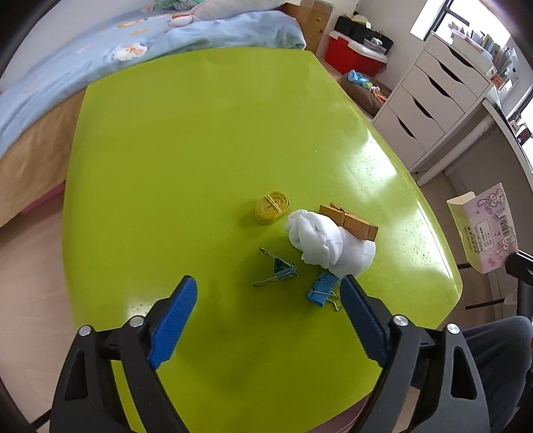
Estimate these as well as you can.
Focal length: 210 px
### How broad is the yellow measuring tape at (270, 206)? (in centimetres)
Somewhere near 2.1 centimetres.

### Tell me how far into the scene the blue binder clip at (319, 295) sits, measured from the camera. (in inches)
It's about 5.9 inches away.

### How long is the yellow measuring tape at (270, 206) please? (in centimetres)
Roughly 3.1 centimetres at its longest.

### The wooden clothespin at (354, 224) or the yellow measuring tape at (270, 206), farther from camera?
I think the yellow measuring tape.

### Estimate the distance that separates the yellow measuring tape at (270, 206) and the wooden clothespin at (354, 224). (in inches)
The distance is about 2.6 inches.

